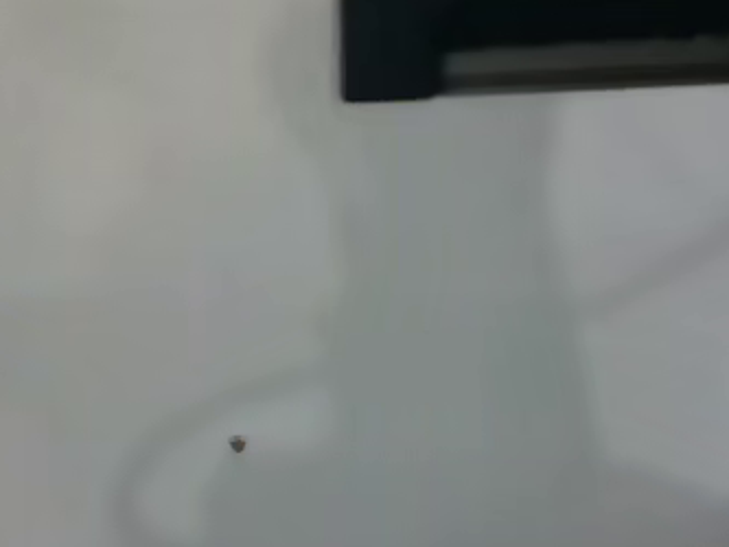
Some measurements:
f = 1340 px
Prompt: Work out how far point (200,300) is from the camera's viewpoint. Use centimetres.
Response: 36.3cm

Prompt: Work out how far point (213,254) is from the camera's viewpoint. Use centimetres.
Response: 37.0cm

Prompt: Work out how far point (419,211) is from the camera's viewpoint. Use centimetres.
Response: 38.4cm

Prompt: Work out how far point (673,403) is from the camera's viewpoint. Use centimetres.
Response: 36.7cm

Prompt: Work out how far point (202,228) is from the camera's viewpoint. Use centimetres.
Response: 37.3cm

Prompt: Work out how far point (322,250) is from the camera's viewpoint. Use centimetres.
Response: 37.5cm

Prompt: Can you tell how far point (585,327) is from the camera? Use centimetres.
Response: 37.4cm

